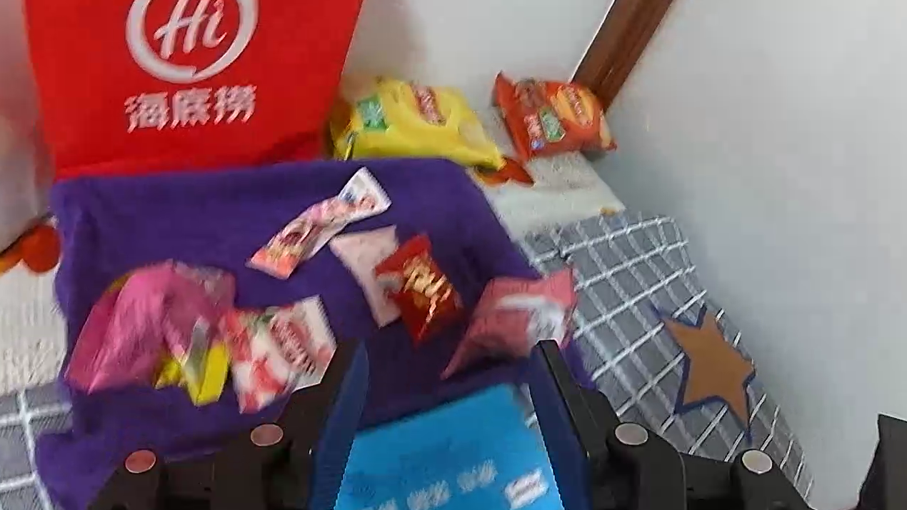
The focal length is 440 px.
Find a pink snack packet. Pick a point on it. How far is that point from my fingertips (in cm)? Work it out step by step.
Where the fingertips would meet: pixel (446, 353), depth ≈ 13.1 cm
Pink snack packet: pixel (517, 311), depth ≈ 27.9 cm
Forward = object depth - fingertip depth = 27.9 - 13.1 = 14.8 cm
Right of the fingertips ≈ 4.6 cm
Down from the fingertips ≈ 1.2 cm
Distance = sqrt(forward^2 + right^2 + down^2) = sqrt(14.8^2 + 4.6^2 + 1.2^2) = 15.5 cm
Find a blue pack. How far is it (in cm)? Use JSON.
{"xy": [438, 488], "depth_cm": 19.2}
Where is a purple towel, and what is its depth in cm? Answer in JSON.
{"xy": [199, 218], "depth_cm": 29.4}
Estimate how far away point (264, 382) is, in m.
0.22
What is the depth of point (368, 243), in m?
0.33
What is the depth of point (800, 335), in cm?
46.7
